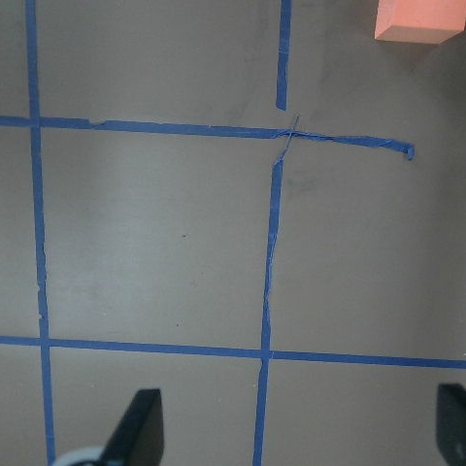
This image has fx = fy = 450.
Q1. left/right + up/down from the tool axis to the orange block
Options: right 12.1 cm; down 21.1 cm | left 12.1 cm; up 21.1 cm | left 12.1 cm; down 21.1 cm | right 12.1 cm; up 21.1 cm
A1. right 12.1 cm; up 21.1 cm

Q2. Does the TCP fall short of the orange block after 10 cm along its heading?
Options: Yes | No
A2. Yes

